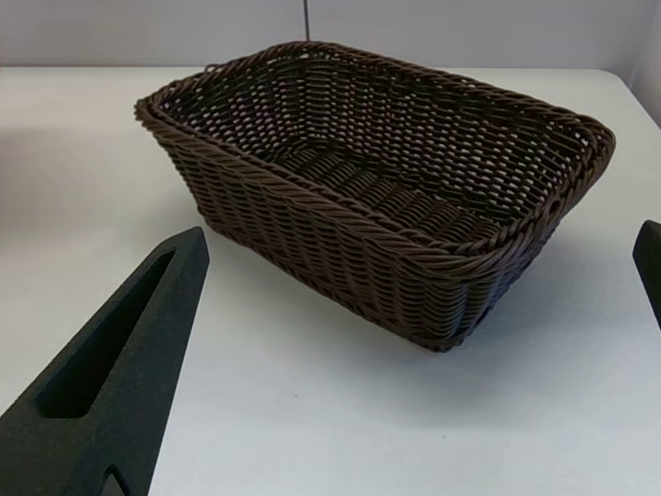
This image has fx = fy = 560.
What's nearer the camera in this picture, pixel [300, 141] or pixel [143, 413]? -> pixel [143, 413]
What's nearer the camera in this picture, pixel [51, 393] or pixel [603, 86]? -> pixel [51, 393]
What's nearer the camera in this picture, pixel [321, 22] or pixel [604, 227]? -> pixel [604, 227]
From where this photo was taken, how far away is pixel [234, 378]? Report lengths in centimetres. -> 33.5cm
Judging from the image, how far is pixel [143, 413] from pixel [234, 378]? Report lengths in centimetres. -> 25.3cm
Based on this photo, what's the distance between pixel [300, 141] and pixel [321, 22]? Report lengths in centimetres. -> 23.6cm
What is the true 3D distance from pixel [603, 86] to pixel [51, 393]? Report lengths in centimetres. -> 70.4cm
